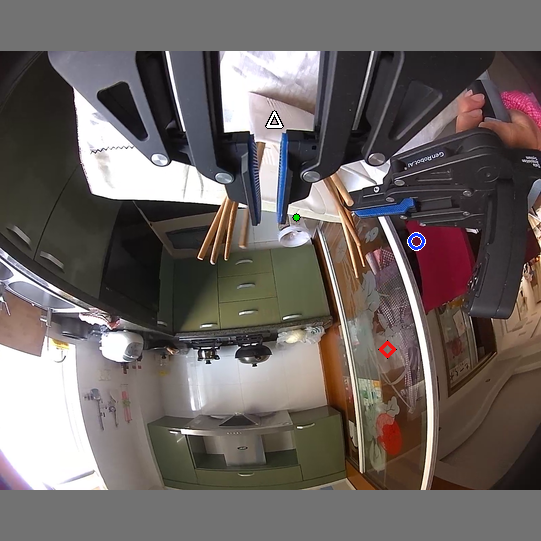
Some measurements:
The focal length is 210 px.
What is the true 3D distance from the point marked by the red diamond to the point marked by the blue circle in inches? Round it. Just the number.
26
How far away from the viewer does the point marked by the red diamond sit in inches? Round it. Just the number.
34
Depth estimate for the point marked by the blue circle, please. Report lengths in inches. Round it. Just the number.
41
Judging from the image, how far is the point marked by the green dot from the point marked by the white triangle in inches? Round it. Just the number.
54
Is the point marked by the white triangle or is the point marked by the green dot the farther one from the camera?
point marked by the green dot
